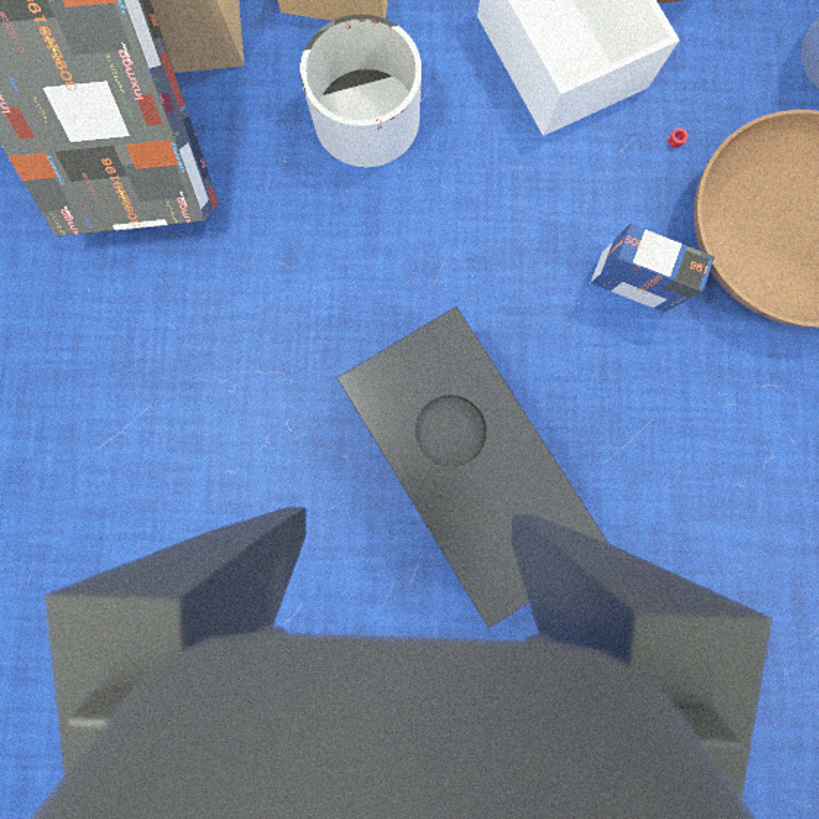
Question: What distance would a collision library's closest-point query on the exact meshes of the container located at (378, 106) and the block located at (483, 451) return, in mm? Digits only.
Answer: 119

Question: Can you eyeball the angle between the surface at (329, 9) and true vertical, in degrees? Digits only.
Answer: 0

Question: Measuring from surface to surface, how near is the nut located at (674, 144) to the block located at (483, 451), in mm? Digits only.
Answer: 193

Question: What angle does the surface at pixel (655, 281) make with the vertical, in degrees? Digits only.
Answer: 1

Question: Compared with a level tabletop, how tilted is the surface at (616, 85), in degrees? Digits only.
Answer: 90

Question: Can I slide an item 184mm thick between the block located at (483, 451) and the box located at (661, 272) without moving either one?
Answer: No.

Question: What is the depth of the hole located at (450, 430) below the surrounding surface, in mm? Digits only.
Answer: 8

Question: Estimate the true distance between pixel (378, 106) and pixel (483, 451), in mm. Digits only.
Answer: 237

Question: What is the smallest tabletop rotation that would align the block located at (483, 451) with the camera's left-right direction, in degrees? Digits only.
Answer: 58

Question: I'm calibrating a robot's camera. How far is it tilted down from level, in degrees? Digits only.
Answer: 84

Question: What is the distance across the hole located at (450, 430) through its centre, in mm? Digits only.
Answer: 36

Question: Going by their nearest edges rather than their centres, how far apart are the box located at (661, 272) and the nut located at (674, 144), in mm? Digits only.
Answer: 85

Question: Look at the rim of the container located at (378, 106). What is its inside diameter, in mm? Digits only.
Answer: 63

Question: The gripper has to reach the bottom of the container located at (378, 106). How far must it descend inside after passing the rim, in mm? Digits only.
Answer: 34

